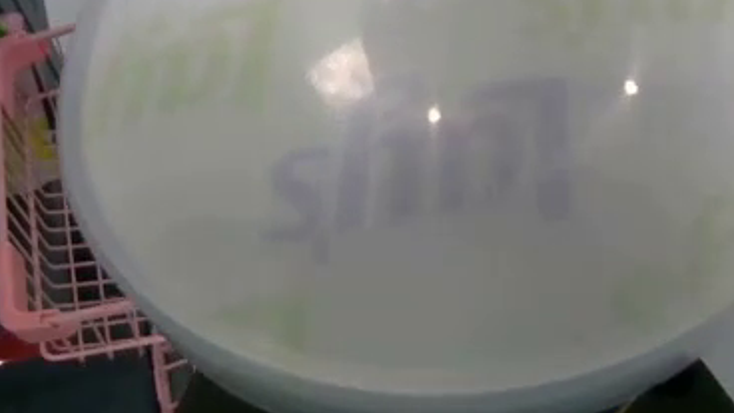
Prompt: Check if the surface at <28, 202> is closer to camera than the surface at <74, 386>. Reply YES or NO.
Response: YES

Prompt: what is distance of the surface at <120, 402> to the camera
Response: 1.034 meters

Prompt: In this picture, how far from the camera is the surface at <50, 410>?
Response: 1.026 meters

